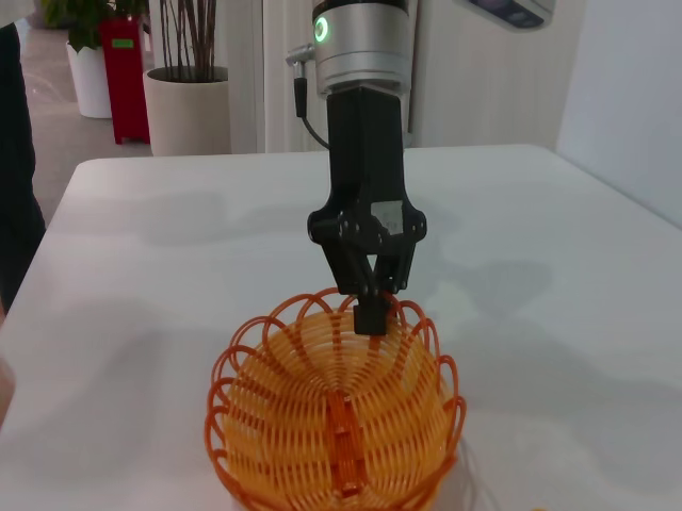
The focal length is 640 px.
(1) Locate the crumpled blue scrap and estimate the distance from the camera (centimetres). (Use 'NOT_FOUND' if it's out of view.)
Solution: NOT_FOUND
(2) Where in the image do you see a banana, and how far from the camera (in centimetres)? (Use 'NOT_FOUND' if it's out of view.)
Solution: NOT_FOUND
